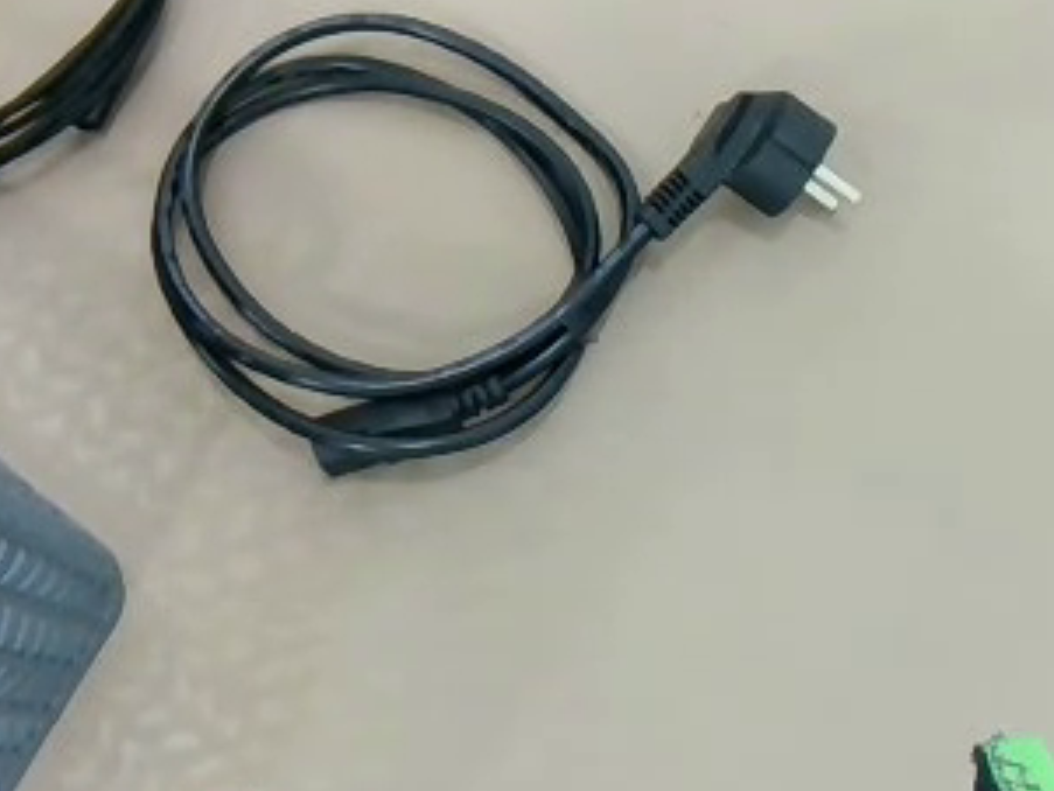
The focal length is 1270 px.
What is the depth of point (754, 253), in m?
0.413
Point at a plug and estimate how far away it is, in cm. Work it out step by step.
Pixel: (761, 145)
Edge pixels: (733, 98), (750, 205)
Apparent size = sqrt((750 - 733)^2 + (205 - 98)^2) = 108 px
Actual size ≈ 3.6 cm
Distance = focal length * actual size / apparent size = 1270 * 3.6 / 108 = 42.3 cm
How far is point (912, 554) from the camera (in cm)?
38.7
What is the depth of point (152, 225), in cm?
41.9
